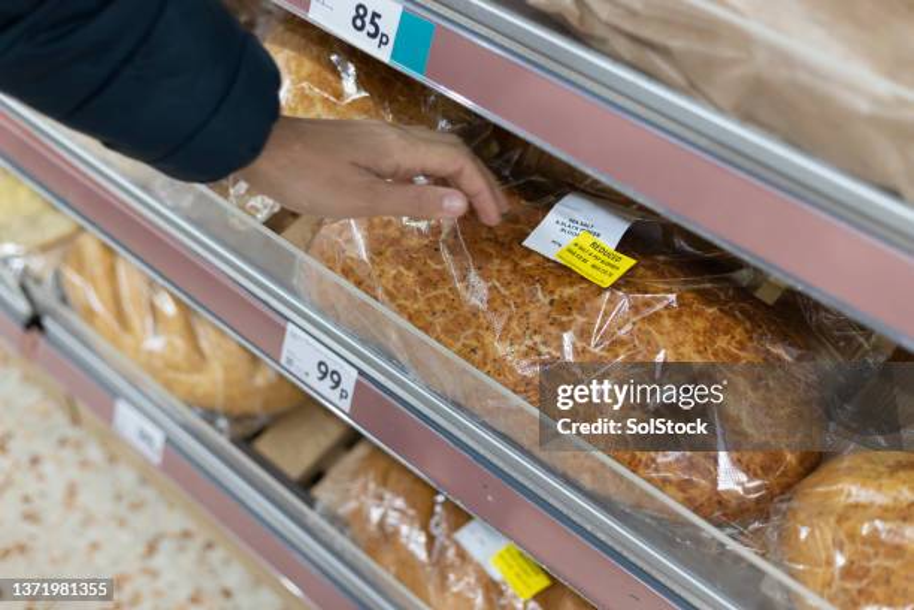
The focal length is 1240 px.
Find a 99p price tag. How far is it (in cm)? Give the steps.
Position in the image: (318, 368)
Edge pixels: (285, 337), (351, 399)
Span in pixels = sqrt((351 - 285)**2 + (399 - 337)**2) = 91 px
Physical span ~ 5.6 cm
Distance = focal length * physical span / span in pixels = 1240 * 5.6 / 91 = 76.3 cm
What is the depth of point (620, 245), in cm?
70.3
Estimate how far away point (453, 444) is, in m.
0.712
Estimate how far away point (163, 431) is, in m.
0.965
